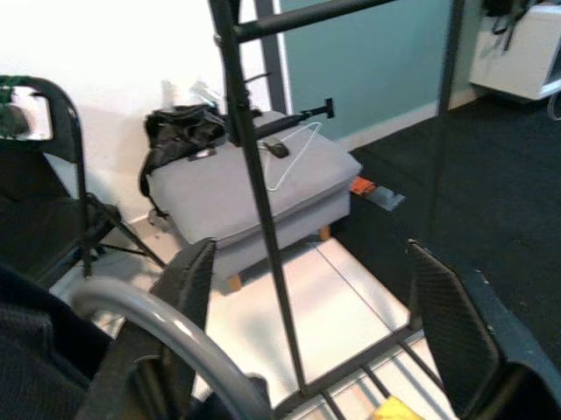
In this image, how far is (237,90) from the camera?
0.340 m

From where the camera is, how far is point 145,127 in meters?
1.083

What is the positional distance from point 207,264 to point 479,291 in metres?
0.068

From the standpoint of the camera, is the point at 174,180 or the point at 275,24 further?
the point at 174,180

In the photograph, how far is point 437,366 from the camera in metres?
0.086

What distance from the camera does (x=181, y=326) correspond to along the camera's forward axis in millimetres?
67

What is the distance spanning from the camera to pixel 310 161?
1001 millimetres

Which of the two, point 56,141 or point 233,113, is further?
point 56,141

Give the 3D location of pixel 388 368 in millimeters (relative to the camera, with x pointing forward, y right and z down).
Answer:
(865, 266, 401)

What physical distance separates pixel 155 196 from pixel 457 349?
1.180 meters

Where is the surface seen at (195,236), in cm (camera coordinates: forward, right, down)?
(85.5, -20.6, 7.4)

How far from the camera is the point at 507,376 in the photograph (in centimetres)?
6.7

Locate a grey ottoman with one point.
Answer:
(210, 194)

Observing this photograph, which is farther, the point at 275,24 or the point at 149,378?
the point at 275,24

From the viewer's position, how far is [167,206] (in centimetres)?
97.7

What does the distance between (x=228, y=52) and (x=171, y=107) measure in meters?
0.857

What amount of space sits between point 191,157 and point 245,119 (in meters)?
0.758

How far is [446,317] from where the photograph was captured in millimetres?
84
